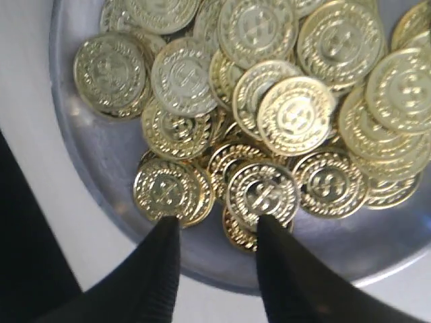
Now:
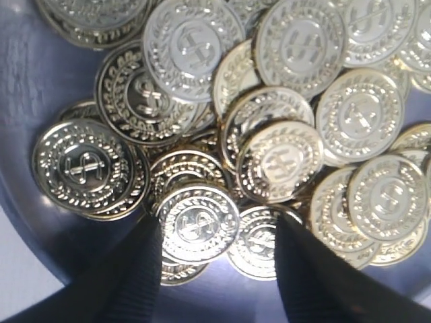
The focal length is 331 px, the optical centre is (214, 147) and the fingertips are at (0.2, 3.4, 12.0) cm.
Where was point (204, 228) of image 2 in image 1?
[269, 195]
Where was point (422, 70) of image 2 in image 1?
out of view
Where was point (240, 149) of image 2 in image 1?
[256, 124]
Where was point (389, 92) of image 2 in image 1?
[351, 9]
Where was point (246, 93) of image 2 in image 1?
[236, 83]
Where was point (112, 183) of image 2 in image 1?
[187, 193]
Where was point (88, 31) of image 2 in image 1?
[126, 108]
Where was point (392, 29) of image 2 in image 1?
out of view
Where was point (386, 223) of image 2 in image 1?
[422, 111]
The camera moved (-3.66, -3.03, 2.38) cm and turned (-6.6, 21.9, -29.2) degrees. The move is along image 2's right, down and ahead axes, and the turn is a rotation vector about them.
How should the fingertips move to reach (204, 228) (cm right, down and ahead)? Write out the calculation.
In image 1: (269, 195)
Lens distortion: small
With the camera's turn undone = (269, 195) rotated by (6.6, -21.9, 29.2) degrees = (125, 147)
Shift in y = 147 - 228 = -81 px
Pixels from centre = 147 - 147 = 0 px
Depth = (focal length × move down - pixels from centre × move ahead) / shift = (331 × (-3.03) - 0 × 2.38) / (-81) = (-1002.93 - 0) / (-81) = -1002.93 / (-81) = 12.4 cm
Right of the camera = (x - centre x) × depth / focal length = (204 - 214) × 12.4 / 331 = -0.4 cm
Down from the camera = (y - centre y) × depth / focal length = (228 - 147) × 12.4 / 331 = 3.0 cm
Offset = (right, down, depth) - fingertips = (-0.4, 3.0, 12.4) - (0.2, 3.4, 12.0) = (-0.6, -0.4, 0.4) cm
Is that point where the fingertips would close? yes
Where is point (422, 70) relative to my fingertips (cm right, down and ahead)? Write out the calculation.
In image 1: out of view, so can't triangulate
Depth ≈ 12.4 cm
Right of the camera = (x - centre x) × depth / focal length = (422 - 214) × 12.4 / 331 = 7.8 cm
Down from the camera = (y - centre y) × depth / focal length = (70 - 147) × 12.4 / 331 = -2.9 cm
Offset = (right, down, depth) - fingertips = (7.8, -2.9, 12.4) - (0.2, 3.4, 12.0) = (7.6, -6.3, 0.4) cm
Is that point where the fingertips would close? no
